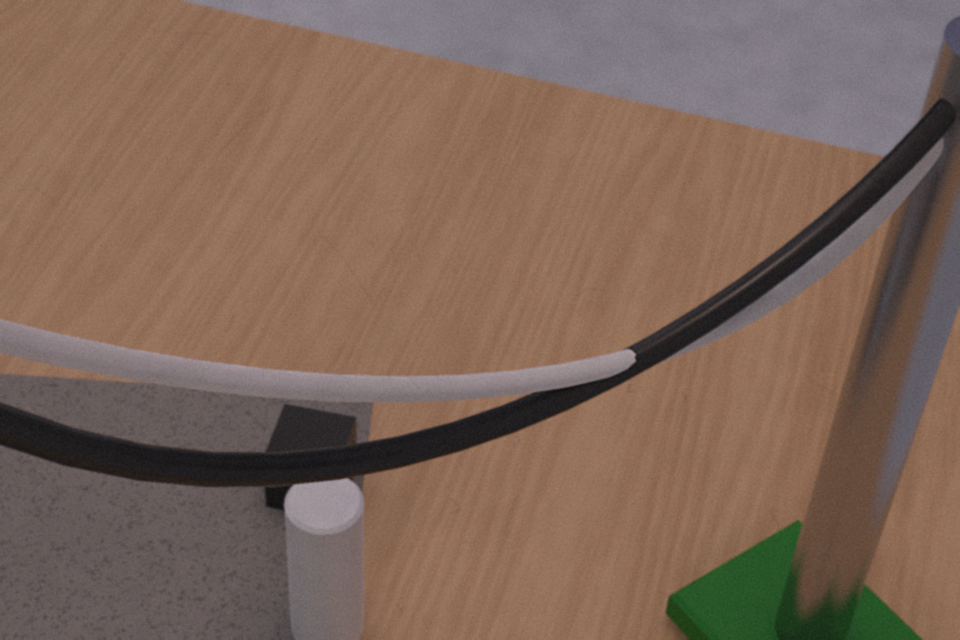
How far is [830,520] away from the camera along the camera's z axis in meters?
0.56

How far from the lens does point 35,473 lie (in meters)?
0.67

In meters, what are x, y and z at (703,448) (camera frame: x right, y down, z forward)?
(0.092, 0.053, 0.698)

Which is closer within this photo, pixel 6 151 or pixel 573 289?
pixel 573 289

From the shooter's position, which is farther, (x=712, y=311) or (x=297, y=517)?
(x=297, y=517)

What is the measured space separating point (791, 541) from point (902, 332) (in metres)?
0.17

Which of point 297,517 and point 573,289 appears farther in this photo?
point 573,289

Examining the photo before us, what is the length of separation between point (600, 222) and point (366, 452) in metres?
0.43

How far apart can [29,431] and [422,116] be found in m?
0.56

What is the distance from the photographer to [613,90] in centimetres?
195.5

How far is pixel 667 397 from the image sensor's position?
0.72m

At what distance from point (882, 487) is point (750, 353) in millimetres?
202

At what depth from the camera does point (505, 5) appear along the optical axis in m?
2.07

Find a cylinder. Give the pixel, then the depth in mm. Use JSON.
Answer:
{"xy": [325, 560], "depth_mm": 576}

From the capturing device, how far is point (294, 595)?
0.60 meters

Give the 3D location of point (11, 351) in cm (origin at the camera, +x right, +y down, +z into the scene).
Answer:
(-8.1, 0.5, 29.3)

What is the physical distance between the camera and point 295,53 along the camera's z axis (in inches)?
34.67

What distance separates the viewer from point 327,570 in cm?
58.0
